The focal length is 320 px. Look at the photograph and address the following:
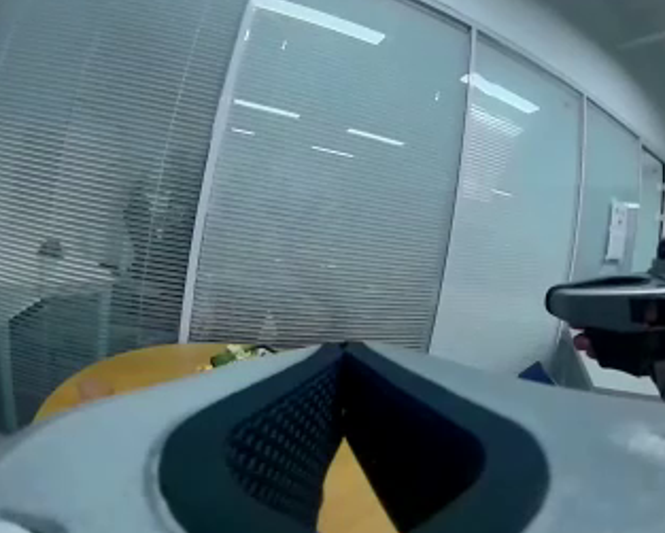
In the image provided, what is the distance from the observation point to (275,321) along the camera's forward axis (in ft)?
4.290

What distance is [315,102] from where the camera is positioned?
1.163 metres

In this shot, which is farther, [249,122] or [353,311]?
[353,311]

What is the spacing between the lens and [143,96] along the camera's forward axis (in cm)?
96.7

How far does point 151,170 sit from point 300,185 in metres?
0.561

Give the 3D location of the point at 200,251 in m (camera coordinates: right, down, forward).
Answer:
(-0.485, -0.043, 1.153)

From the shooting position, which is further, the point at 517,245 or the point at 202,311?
the point at 517,245

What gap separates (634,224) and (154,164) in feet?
11.763

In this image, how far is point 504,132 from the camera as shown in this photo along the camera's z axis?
1516 millimetres

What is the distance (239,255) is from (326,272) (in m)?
0.357

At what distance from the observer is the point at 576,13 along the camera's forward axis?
1574 mm

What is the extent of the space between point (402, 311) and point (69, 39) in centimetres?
181.0

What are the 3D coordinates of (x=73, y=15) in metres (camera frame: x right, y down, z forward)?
(-1.025, -0.882, 0.788)

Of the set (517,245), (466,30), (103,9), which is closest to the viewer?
(103,9)

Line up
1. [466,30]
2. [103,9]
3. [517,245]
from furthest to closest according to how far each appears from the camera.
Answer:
[517,245], [466,30], [103,9]

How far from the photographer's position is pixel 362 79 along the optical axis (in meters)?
1.200

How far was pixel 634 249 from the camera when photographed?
7.541ft

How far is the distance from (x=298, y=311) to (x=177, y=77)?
1027mm

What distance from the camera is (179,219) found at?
3.649ft

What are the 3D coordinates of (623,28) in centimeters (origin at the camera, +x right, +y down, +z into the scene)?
(273.4, -202.7, 175.6)

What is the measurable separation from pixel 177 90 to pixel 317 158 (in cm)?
60.1

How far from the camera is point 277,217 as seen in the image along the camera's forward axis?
121.8 cm

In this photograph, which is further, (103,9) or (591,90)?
(591,90)
